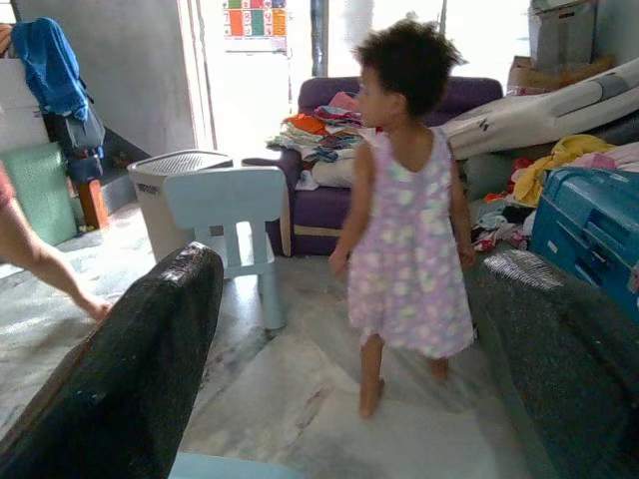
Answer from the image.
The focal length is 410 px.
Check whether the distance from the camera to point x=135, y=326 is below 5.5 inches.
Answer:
Yes
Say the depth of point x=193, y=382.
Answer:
8.4 centimeters
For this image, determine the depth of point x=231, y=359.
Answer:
146.2 centimeters
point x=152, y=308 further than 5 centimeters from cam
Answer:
Yes
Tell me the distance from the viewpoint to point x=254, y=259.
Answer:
150.4 centimeters
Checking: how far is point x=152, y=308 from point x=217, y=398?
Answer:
137.1 centimeters
